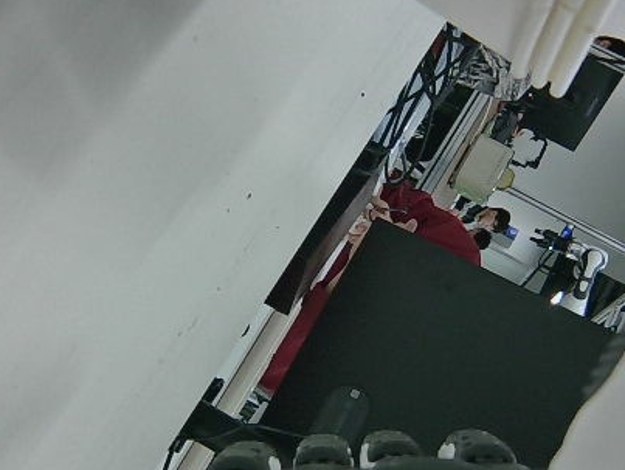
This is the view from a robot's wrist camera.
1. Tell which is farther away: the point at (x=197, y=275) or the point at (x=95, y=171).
The point at (x=197, y=275).
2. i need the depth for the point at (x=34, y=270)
Approximately 0.232 meters.
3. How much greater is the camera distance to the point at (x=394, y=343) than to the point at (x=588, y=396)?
Approximately 0.617 meters.
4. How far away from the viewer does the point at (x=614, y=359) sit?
Approximately 0.093 meters.
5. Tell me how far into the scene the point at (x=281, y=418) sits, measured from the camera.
Approximately 0.695 meters.
